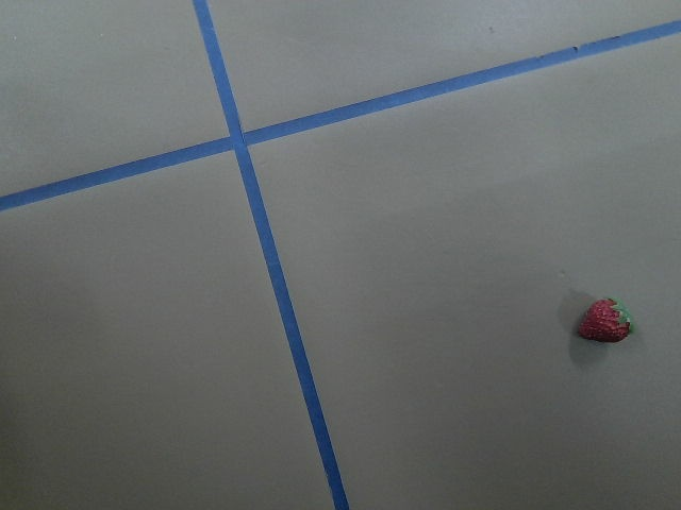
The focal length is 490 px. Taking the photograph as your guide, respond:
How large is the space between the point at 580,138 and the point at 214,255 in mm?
289

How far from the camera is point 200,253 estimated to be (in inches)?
14.10

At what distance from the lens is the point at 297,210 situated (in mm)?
363

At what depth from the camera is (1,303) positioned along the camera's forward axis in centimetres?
34.9

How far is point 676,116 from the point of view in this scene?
38.2 cm

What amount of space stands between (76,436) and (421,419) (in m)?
0.25

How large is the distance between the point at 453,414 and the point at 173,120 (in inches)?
11.73

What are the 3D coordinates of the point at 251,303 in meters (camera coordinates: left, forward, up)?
(0.065, 0.360, -0.033)

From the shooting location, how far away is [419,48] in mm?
371

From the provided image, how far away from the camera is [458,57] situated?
373 millimetres

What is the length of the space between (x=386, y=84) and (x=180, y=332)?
237mm

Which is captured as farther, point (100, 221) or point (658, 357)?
point (658, 357)

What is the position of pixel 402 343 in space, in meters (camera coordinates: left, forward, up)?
(-0.046, 0.366, -0.064)

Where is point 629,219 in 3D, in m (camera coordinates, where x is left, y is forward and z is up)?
(-0.221, 0.378, 0.029)

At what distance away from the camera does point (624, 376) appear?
1.231 ft

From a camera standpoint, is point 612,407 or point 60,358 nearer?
point 60,358

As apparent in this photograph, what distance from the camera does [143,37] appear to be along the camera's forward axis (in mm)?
359

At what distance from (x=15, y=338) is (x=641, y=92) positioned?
499 millimetres

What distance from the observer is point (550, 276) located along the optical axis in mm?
373

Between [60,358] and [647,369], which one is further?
[647,369]

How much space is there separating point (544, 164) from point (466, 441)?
0.710 ft
